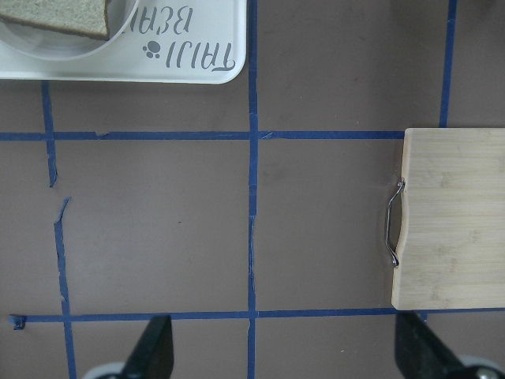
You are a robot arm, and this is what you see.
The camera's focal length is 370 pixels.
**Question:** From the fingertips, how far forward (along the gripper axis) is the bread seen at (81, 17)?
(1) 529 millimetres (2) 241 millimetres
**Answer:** (2)

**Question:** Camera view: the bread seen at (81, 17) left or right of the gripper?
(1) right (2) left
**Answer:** (2)

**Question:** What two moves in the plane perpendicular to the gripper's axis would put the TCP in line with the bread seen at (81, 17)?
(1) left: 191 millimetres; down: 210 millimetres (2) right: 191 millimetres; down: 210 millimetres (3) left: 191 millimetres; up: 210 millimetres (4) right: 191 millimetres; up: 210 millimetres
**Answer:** (3)

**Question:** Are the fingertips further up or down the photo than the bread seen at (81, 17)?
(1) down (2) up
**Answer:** (1)

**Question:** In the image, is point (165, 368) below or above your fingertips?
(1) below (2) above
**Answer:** (1)

